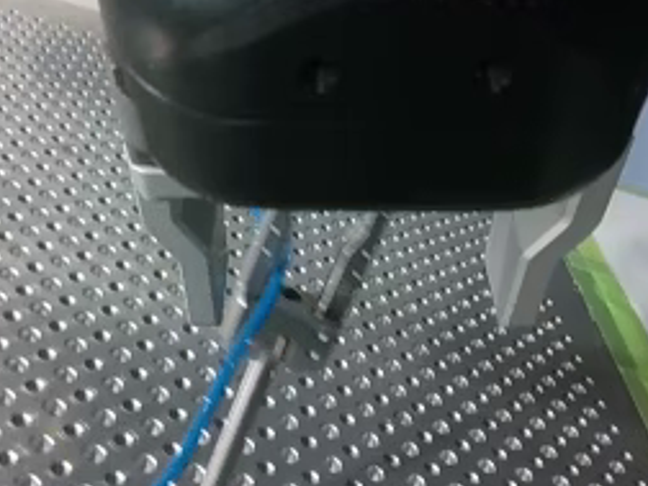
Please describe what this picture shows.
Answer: The picture shows a black robotic gripper with two grey fingers above a patterned metallic surface, with a blue cable and grey rod-like parts between the fingers.
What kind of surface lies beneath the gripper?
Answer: A metallic surface with a regular dotted pattern
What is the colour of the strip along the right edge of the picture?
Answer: The strip along the right edge is green.
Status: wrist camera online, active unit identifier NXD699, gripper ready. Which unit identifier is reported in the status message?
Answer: NXD699
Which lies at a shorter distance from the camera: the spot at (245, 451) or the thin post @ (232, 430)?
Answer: The thin post @ (232, 430).
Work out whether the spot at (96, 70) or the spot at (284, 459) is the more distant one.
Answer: The spot at (96, 70).
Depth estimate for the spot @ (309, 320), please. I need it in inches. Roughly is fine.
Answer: Roughly 8 inches.
